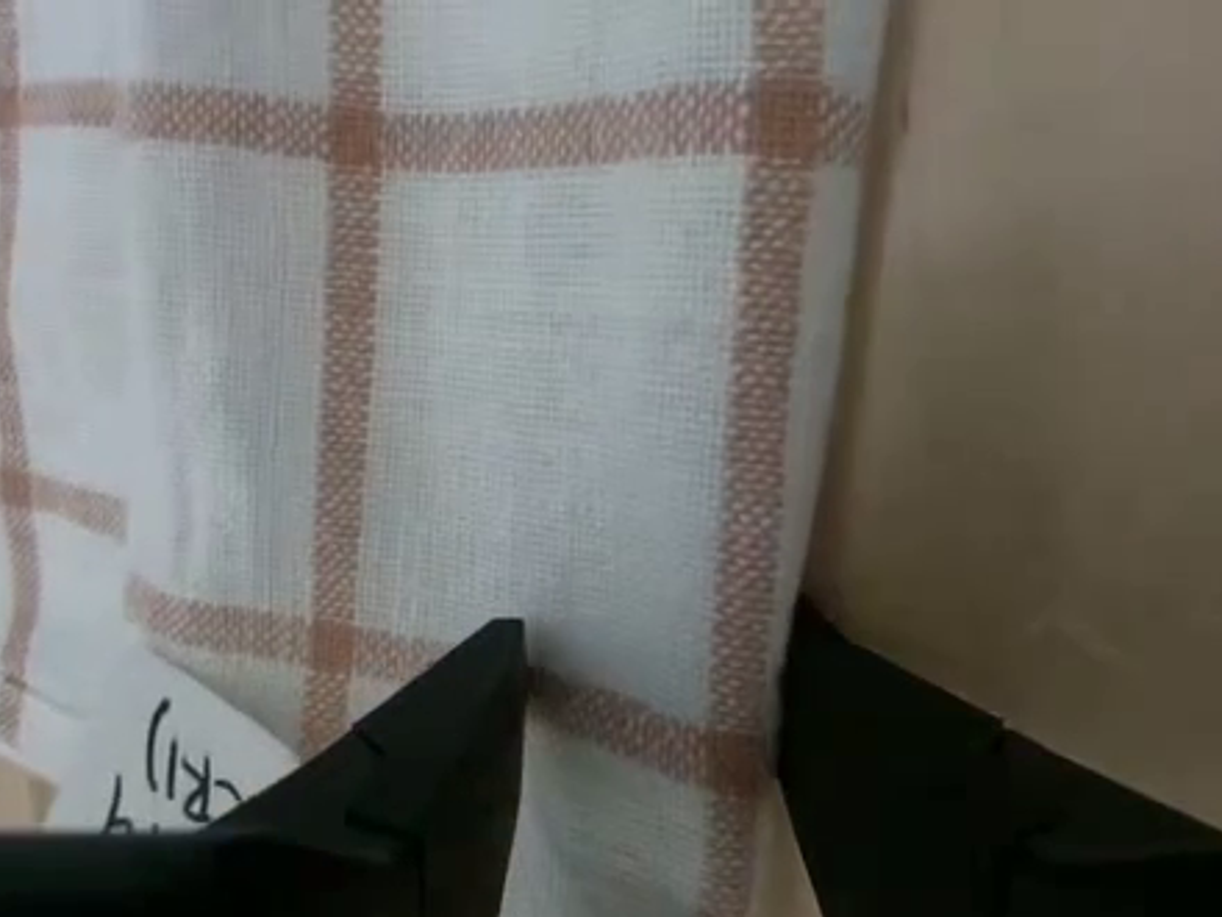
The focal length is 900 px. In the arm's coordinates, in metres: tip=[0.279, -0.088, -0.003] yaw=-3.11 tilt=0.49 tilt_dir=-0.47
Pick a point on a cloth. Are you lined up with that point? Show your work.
Cloth: pixel (298, 307)
Where the gripper would land: (657, 665)
Gap right in the picture: about -0.048 m
Gap up in the picture: about 0.045 m
Picture right, in the arm's axes = (cos(yaw), sin(yaw)) = (cos(-3.11), sin(-3.11)) = (-1.000, -0.032)
Picture up, in the arm's axes = (-sin(yaw), cos(yaw)) = (0.032, -1.000)
Move = gap right * picture right + gap up * picture up = -0.048 * (-1.000, -0.032) + 0.045 * (0.032, -1.000) = (0.049, -0.043) m
New position = tip + move = (0.279, -0.088) + (0.049, -0.043) = (0.328, -0.131) m
Distance to move = sqrt(0.049^2 + (-0.043)^2) = 0.065 m
Lined up (within 0.02 m)? 0.065 >= 0.02, so no
